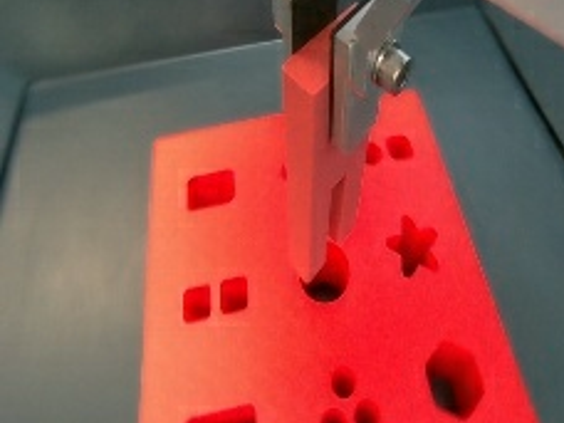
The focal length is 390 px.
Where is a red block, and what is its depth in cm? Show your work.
Pixel: (392, 377)
Edge pixels: (145, 344), (486, 286)
Size in the image = sqrt((486 - 145)^2 + (344 - 286)^2) = 346 px
True size: about 22.5 cm
Depth = focal length * true size / size in the image = 390 * 22.5 / 346 = 25.4 cm
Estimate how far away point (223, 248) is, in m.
0.273
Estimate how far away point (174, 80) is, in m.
0.419
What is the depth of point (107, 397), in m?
0.275
